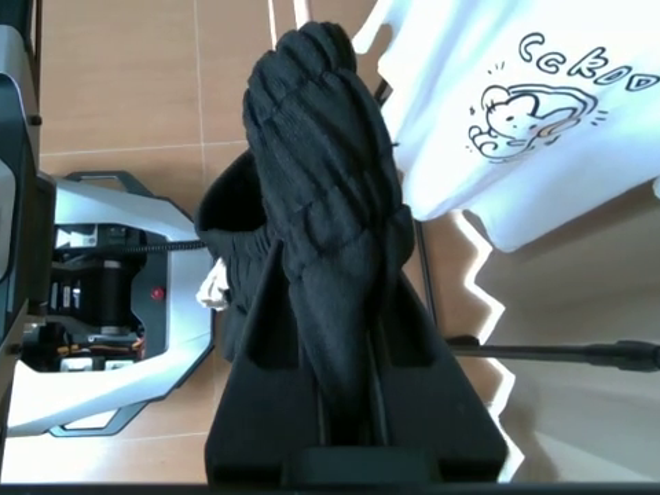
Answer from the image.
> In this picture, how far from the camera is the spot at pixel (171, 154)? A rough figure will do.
125 centimetres
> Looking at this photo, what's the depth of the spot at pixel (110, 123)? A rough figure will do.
123 centimetres
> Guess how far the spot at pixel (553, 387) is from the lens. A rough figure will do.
112 centimetres
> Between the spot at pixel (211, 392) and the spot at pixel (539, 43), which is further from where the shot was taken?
the spot at pixel (211, 392)
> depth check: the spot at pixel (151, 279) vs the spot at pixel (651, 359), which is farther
the spot at pixel (151, 279)
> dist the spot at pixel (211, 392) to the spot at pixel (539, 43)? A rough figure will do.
103 centimetres
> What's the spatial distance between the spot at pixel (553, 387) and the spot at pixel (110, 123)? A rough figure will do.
138 centimetres
